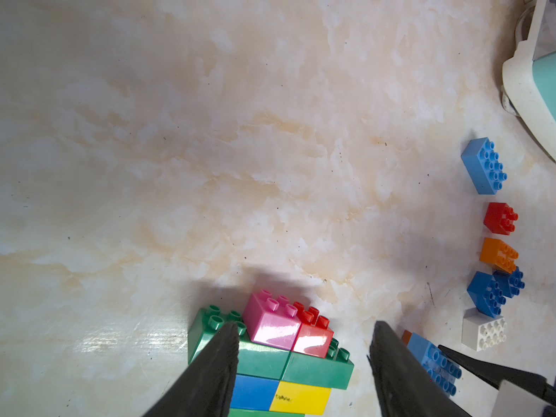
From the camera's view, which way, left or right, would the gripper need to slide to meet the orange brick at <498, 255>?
right
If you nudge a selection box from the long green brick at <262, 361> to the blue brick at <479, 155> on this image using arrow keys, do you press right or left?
right
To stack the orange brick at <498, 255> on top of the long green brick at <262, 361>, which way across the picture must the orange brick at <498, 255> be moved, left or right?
left
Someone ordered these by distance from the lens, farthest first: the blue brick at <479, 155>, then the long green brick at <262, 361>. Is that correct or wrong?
correct
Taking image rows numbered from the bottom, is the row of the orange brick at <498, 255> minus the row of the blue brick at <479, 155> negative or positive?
negative
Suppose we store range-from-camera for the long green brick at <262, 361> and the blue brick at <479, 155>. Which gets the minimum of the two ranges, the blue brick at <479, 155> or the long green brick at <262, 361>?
the long green brick
